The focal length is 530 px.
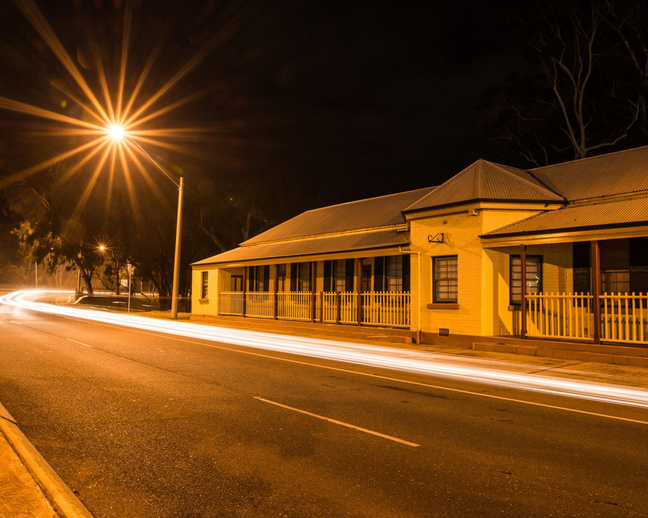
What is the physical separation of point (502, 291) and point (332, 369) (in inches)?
293

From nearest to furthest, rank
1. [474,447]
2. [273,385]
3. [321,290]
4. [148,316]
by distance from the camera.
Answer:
[474,447] < [273,385] < [321,290] < [148,316]

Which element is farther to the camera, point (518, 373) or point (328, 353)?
point (328, 353)

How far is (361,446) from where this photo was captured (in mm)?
5866

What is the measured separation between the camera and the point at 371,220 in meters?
24.4

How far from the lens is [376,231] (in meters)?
22.8

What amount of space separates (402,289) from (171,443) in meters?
15.8

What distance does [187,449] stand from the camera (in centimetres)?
565

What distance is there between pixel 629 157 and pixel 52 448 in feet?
61.3

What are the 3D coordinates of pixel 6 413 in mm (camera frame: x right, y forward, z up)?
(-4123, 6867, -2001)

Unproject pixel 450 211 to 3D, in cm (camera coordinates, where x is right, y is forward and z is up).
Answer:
(417, 1741, 157)

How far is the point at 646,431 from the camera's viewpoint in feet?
22.0

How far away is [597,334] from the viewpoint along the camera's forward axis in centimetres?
1357

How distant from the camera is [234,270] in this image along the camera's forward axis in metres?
30.4

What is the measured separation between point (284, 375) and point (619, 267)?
10582mm

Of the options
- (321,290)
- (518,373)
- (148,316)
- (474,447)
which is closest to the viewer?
(474,447)

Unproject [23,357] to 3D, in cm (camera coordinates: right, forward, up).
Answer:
(-716, 1261, -235)

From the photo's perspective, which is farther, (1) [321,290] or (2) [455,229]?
(1) [321,290]

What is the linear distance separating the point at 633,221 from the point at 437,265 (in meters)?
6.37

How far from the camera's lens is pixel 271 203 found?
49248 mm

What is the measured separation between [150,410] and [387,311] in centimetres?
1304

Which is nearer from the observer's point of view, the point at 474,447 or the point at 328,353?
the point at 474,447

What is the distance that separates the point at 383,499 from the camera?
14.3ft
